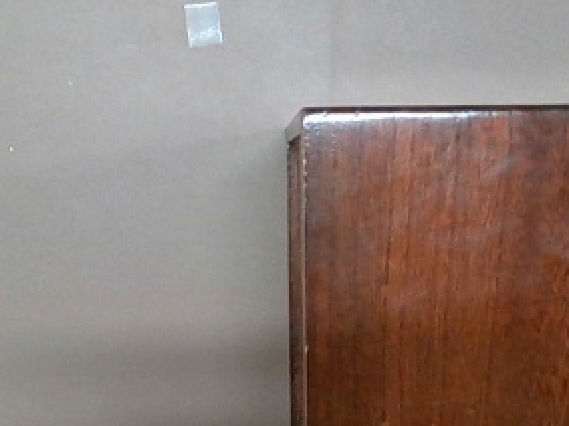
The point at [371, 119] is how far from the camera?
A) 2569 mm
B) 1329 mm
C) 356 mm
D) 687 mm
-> C
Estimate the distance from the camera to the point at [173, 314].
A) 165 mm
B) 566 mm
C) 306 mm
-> B
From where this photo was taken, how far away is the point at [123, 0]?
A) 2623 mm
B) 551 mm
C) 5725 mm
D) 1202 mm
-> B
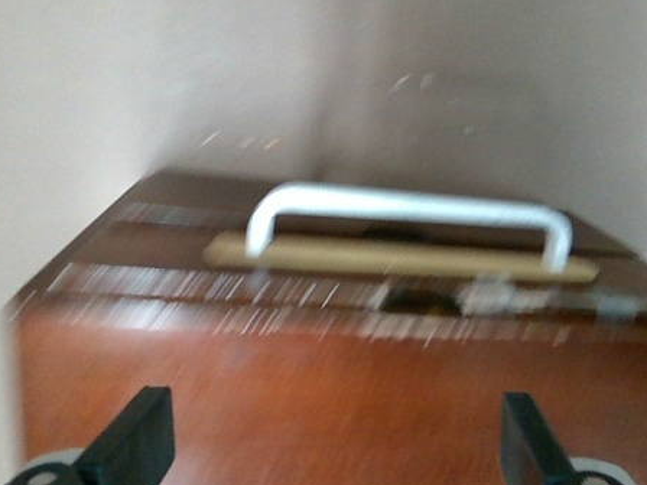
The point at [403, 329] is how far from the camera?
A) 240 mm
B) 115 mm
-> A
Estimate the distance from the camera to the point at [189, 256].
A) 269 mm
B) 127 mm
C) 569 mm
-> A
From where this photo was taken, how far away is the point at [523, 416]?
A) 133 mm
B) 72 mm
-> A
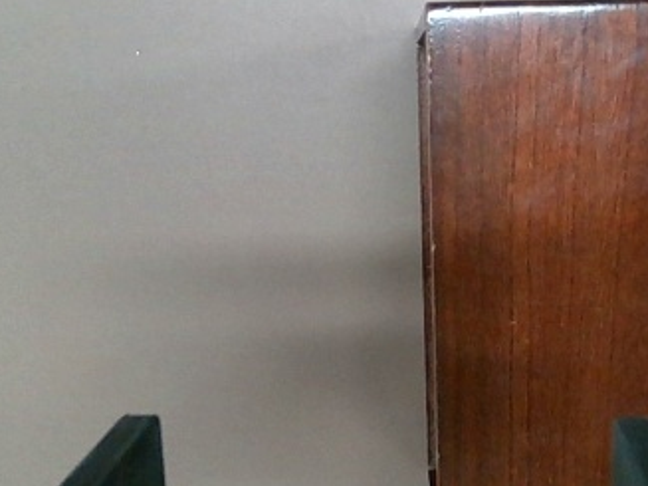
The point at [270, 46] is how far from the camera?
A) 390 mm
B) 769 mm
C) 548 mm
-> C
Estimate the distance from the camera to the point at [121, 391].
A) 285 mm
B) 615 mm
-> B
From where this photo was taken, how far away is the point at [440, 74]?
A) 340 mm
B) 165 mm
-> A
